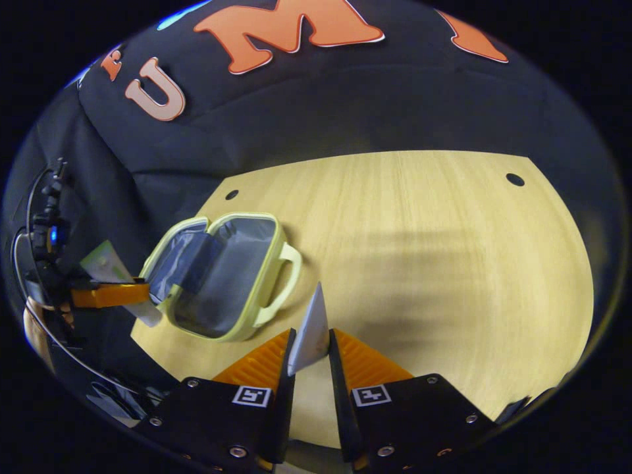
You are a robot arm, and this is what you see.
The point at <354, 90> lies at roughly three hundred seventy-three millimetres from the camera.
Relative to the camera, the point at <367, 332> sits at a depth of two hundred eighty-two millimetres.
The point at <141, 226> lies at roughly seven hundred forty-eight millimetres from the camera.
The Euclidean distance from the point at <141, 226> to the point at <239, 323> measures eight hundred sixty-eight millimetres.
